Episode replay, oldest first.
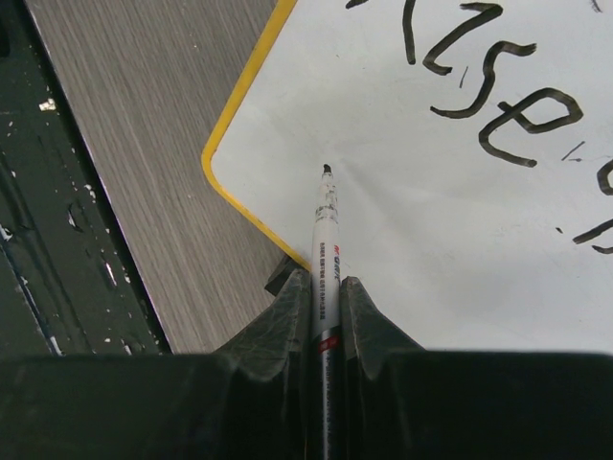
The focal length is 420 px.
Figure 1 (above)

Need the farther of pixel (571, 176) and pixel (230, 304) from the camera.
Pixel (230, 304)
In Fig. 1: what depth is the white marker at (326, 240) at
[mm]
Approximately 146 mm
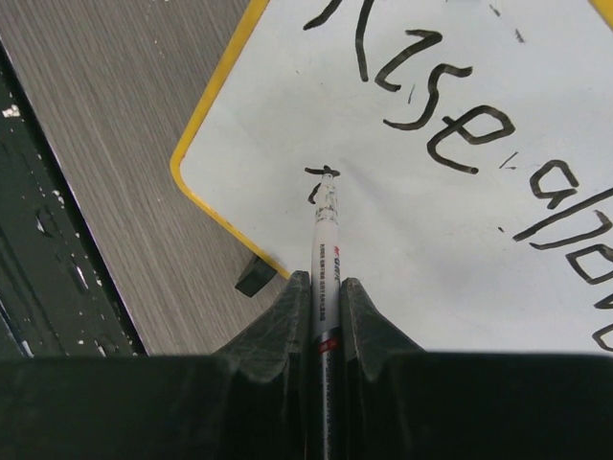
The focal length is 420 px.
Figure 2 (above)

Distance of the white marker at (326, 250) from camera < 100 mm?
No
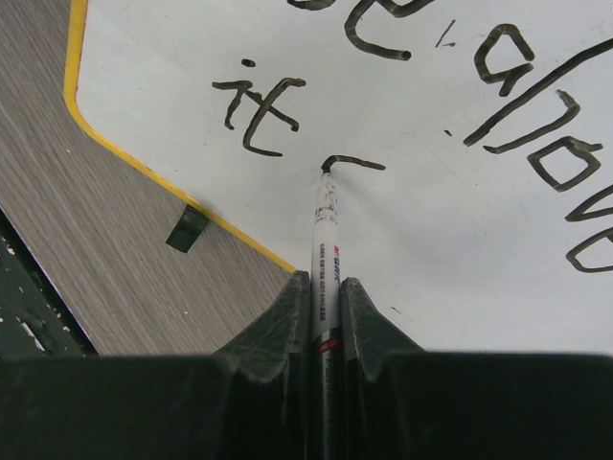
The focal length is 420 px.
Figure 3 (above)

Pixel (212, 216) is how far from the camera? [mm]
Approximately 238 mm
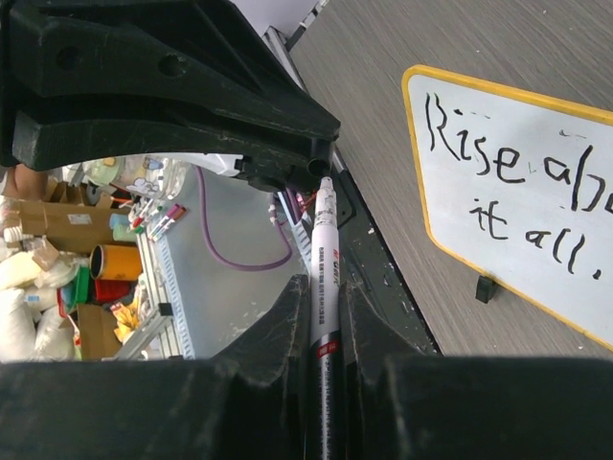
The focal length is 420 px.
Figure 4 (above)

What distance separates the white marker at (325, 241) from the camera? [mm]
Approximately 150 mm
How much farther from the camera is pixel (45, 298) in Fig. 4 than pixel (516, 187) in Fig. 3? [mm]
2741 mm
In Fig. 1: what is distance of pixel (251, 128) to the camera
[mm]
Approximately 202 mm
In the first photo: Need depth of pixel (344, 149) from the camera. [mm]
Approximately 182 mm
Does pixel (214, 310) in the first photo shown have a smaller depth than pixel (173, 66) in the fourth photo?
No
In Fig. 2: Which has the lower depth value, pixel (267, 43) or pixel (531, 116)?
Pixel (531, 116)
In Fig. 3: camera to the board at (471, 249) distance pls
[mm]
Approximately 182 mm
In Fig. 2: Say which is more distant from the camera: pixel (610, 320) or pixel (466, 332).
Pixel (466, 332)
